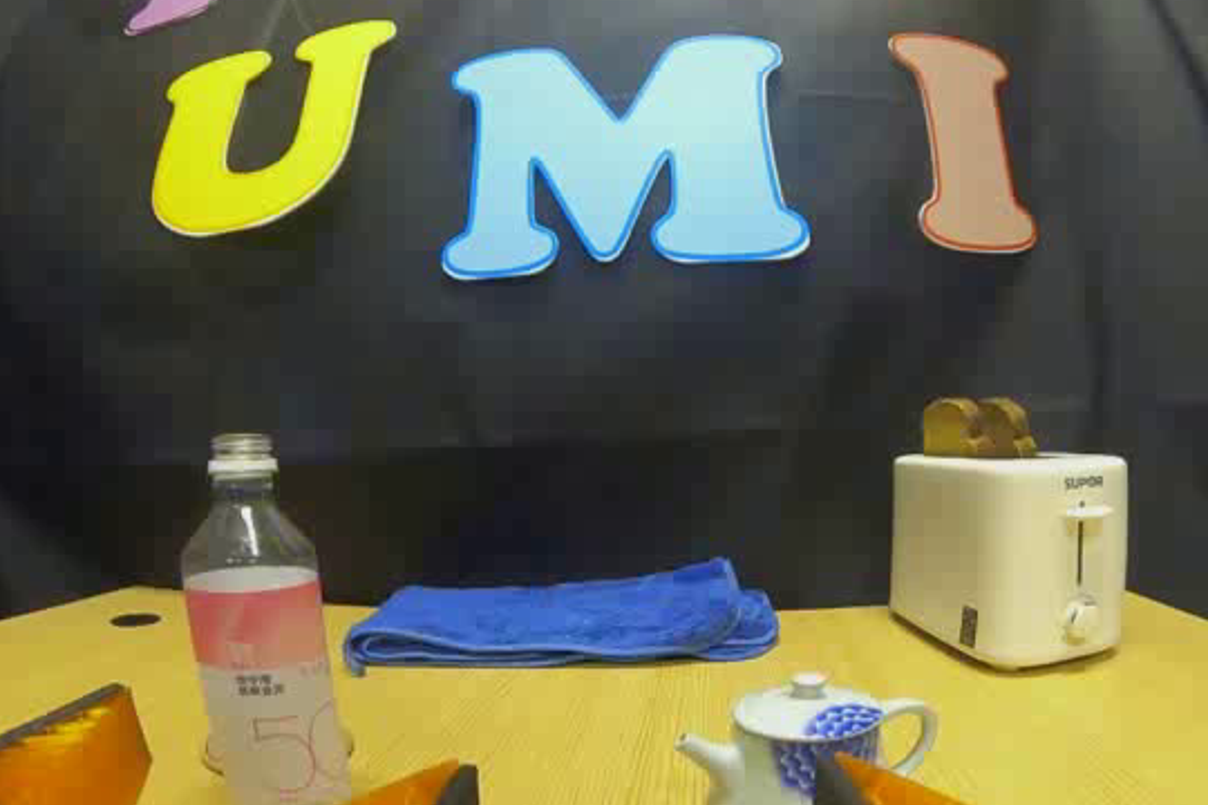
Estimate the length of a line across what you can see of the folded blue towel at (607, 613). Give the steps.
Real size ~ 35.7 cm
Edges: (357, 623), (773, 607)
Size in pixels = sqrt((773 - 357)**2 + (623 - 607)**2) = 416 px
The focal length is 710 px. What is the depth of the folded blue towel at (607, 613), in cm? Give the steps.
Depth = focal length * real size / size in pixels = 710 * 35.7 / 416 = 60.9 cm
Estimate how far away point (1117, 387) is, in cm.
65.4
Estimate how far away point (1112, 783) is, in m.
0.26
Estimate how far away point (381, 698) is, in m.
0.45
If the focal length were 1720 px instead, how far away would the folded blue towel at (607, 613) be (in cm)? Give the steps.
Depth = focal length * real size / size in pixels = 1720 * 35.7 / 416 = 147.6 cm
